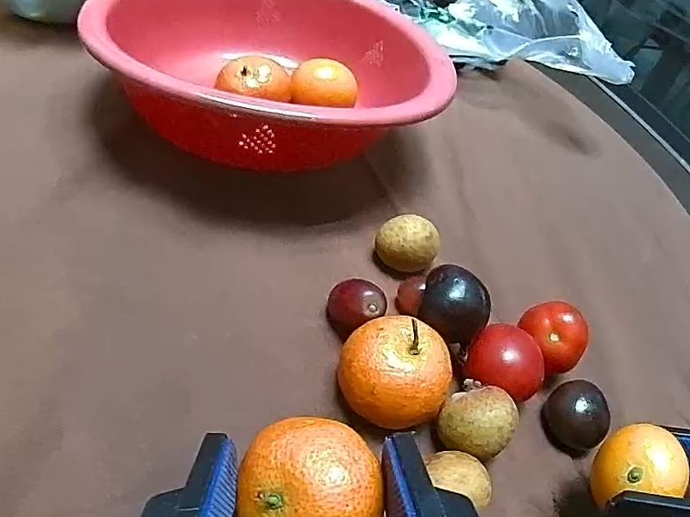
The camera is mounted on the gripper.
I'm wondering whether the small yellow fruit at pixel <407, 239> is less wide than 2 inches. yes
Identify whichever of the red tomato at pixel <560, 328> and the red bowl at pixel <164, 27> lies farther from the camera. Use a full sentence. Depth comparison of the red tomato at pixel <560, 328> and the red bowl at pixel <164, 27>: the farther is the red bowl.
